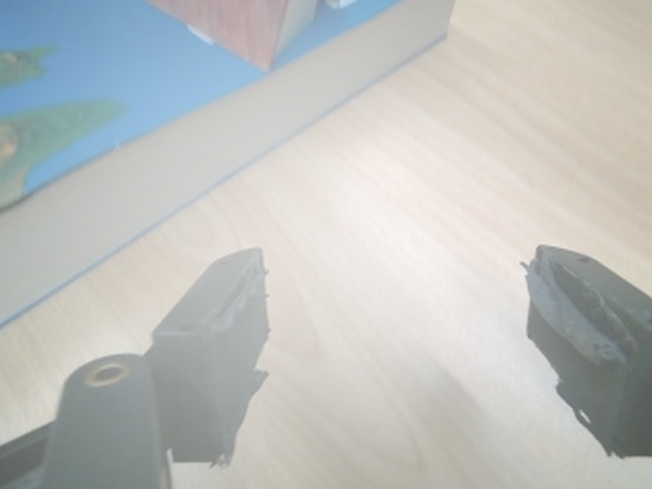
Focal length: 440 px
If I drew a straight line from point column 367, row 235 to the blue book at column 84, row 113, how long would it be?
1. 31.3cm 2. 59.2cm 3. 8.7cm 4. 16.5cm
3
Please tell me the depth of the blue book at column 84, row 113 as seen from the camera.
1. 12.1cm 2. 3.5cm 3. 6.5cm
1
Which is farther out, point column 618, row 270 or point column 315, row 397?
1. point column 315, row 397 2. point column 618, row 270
2
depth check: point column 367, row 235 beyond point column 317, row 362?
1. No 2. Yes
2
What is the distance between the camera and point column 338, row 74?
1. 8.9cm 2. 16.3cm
2
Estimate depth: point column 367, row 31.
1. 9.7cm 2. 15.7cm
2
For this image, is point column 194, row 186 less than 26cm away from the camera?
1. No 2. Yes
2
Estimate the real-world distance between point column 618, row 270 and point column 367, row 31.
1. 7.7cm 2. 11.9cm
2
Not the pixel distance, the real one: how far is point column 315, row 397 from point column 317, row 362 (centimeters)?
1.0cm
